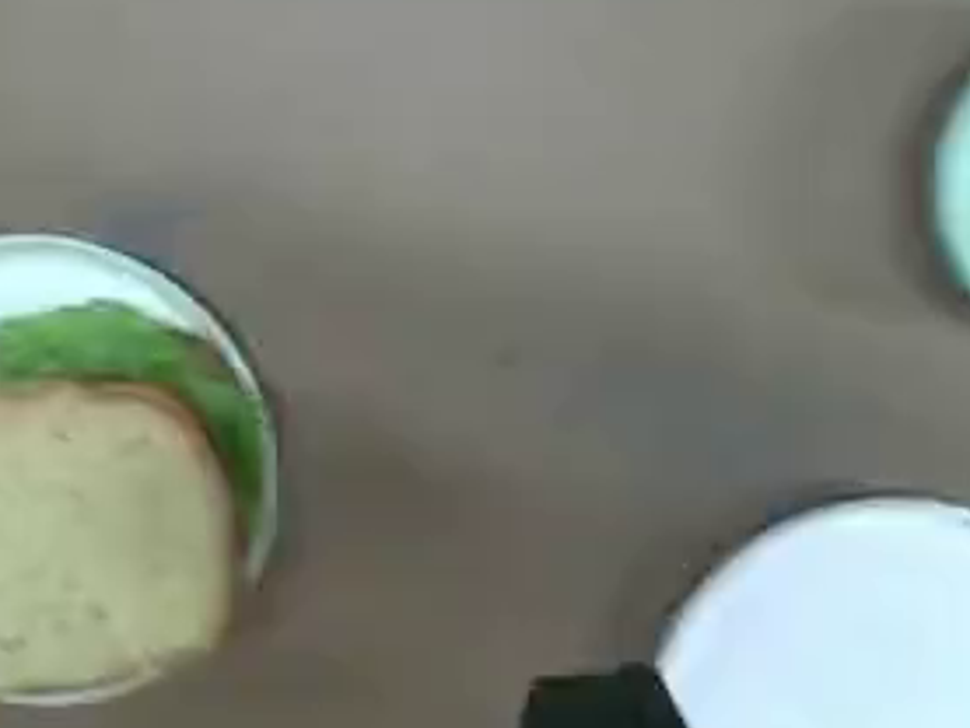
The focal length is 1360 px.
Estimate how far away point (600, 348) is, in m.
0.522
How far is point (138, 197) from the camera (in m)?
0.527
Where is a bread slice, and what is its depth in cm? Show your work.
Pixel: (43, 526)
Edges: (24, 388), (68, 689)
Size in the image = √((68 - 24)² + (689 - 388)²) = 304 px
Physical size ≈ 10.8 cm
Distance from the camera = focal length × physical size / size in the image = 1360 × 10.8 / 304 = 48.3 cm
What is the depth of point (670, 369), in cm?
52.1
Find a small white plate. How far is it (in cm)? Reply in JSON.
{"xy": [905, 691], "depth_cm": 51.9}
